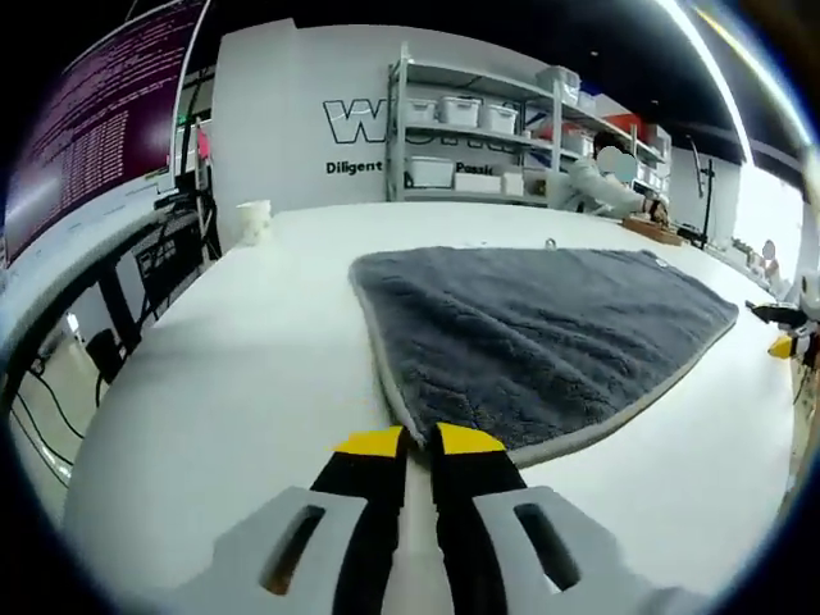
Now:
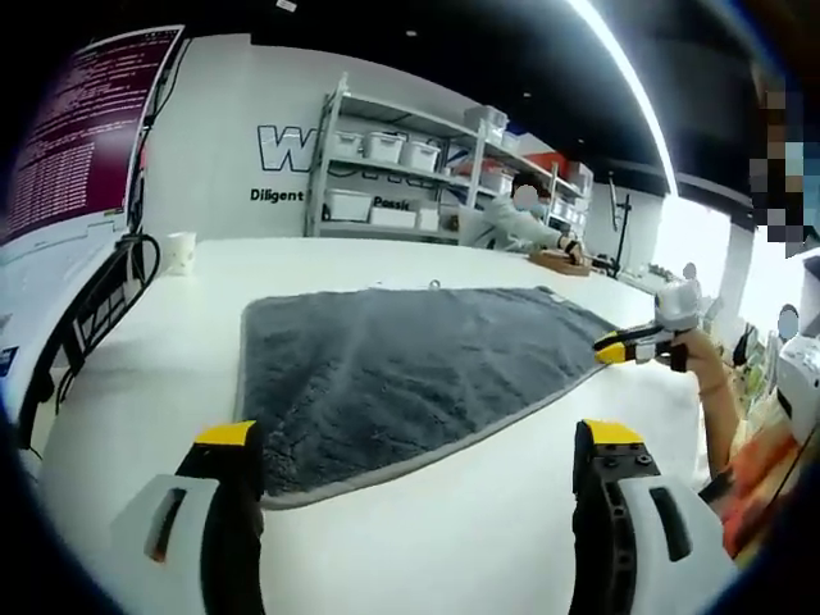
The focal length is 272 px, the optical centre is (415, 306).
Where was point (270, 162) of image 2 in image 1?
[343, 135]
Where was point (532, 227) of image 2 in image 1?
[618, 191]
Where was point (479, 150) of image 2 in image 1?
[557, 112]
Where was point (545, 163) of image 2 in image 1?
[623, 125]
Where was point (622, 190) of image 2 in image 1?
[702, 155]
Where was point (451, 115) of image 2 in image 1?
[524, 77]
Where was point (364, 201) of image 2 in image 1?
[446, 167]
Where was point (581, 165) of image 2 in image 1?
[658, 128]
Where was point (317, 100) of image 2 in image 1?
[380, 71]
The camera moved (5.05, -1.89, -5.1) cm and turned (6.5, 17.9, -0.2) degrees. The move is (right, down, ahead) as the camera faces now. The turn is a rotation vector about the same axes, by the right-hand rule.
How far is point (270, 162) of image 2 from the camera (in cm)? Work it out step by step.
Same point in image 1: (343, 135)
Lens distortion: too large to triangulate
Depth ≈ 202.8 cm
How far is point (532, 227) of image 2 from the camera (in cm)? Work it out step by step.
Same point in image 1: (618, 191)
Lens distortion: too large to triangulate
Depth ≈ 142.4 cm
